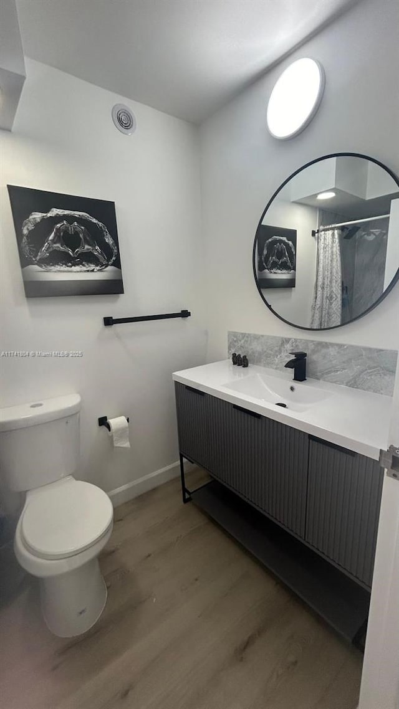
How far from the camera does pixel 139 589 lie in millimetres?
1456

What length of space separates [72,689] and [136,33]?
8.70ft

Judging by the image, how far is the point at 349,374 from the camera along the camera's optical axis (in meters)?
1.43

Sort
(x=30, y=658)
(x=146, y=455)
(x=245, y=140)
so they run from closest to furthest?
(x=30, y=658) < (x=245, y=140) < (x=146, y=455)

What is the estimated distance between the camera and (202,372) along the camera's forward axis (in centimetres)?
182

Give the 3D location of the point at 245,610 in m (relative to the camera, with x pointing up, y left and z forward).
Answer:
(-1.18, -0.21, 1.34)

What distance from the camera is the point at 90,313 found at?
172 centimetres

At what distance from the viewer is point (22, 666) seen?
117cm

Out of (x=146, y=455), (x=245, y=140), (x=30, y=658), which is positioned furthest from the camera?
(x=146, y=455)

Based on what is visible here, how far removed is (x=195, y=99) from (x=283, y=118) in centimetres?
58

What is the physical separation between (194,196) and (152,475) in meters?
2.04

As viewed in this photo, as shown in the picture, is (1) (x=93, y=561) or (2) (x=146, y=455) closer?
(1) (x=93, y=561)

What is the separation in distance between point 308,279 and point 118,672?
74.8 inches

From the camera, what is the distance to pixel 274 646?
3.94ft

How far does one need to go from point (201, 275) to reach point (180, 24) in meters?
1.25

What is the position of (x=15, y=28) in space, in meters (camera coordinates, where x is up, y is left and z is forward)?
(1.14, 0.64, 1.02)

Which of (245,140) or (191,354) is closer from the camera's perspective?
(245,140)

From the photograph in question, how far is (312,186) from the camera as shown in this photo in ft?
4.71

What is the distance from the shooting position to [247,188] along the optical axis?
176 centimetres

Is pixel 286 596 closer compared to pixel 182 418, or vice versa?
pixel 286 596

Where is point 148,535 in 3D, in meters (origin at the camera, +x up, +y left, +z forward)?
(-1.09, 0.31, 1.77)

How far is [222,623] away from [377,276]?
1666 millimetres

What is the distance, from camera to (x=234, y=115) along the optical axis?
1.74 metres
